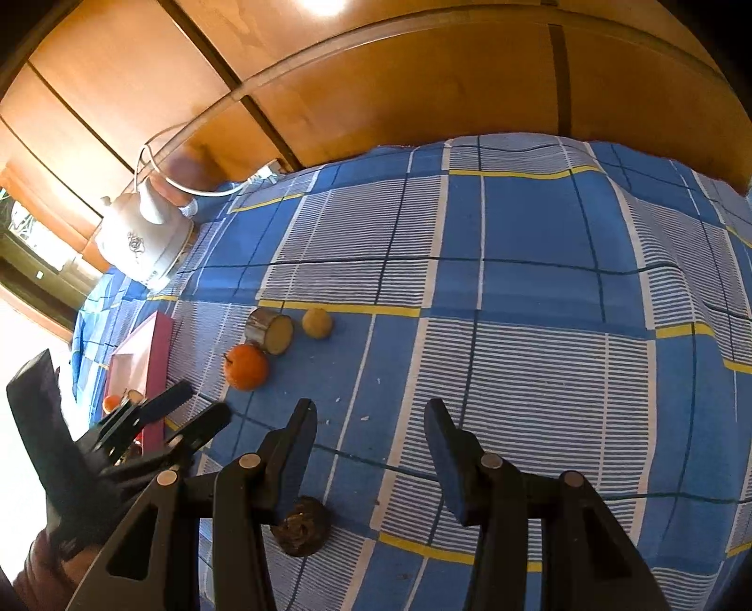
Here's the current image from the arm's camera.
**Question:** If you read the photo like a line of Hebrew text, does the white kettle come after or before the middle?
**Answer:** after

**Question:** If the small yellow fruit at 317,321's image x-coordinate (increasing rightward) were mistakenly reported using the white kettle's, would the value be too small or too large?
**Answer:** too small

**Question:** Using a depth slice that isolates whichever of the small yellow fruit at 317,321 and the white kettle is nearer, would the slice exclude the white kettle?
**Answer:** yes

